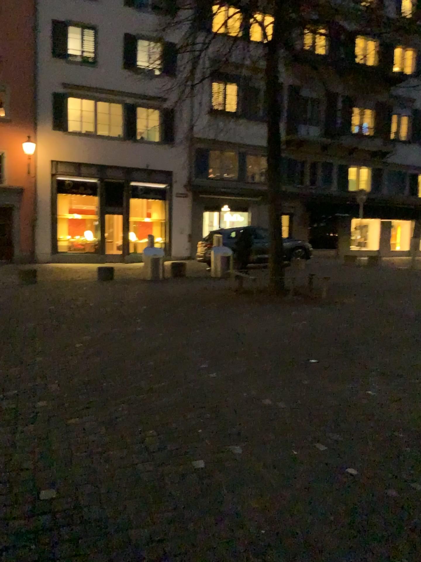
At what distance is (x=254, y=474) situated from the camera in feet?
8.18

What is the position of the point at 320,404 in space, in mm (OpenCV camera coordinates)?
(835, 975, 3510)

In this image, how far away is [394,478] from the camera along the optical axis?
2467mm

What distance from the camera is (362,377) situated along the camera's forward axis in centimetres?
416

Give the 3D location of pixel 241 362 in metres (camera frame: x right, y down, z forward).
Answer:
(0.31, 0.86, 4.57)

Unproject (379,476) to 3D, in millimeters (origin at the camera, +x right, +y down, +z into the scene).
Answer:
(909, 1079, 2488)

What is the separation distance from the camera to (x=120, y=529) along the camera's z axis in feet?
6.66

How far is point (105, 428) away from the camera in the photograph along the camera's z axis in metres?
2.99

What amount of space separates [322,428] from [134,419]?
1263mm

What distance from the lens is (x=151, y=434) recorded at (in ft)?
9.53

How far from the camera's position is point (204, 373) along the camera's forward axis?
4.21 m

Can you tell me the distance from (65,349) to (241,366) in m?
1.81

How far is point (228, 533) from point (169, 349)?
3003 mm

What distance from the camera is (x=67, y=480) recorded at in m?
2.38

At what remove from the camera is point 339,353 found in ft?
16.2

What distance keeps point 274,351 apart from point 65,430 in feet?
8.49

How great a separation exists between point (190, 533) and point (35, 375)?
2453mm
